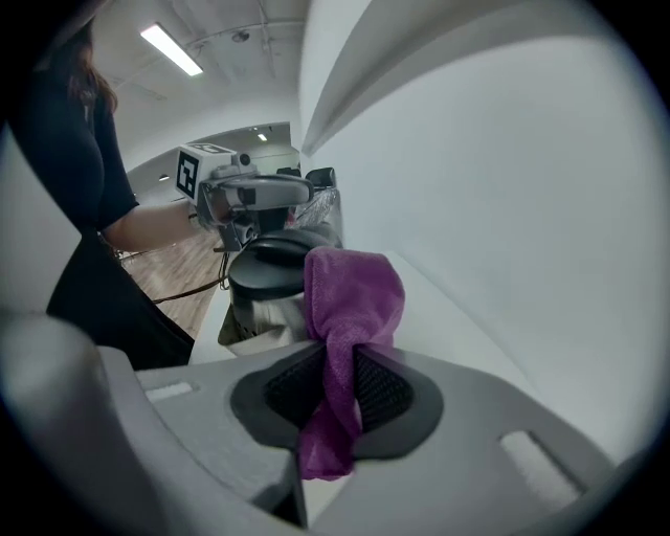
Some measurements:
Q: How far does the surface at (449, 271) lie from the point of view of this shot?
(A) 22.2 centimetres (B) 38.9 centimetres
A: (B) 38.9 centimetres
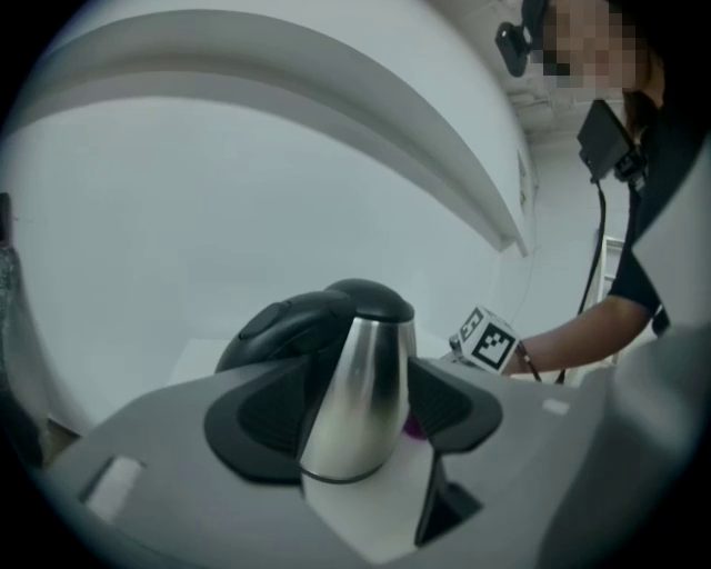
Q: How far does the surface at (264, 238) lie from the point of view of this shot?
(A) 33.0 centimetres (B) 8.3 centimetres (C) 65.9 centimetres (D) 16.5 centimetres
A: (A) 33.0 centimetres
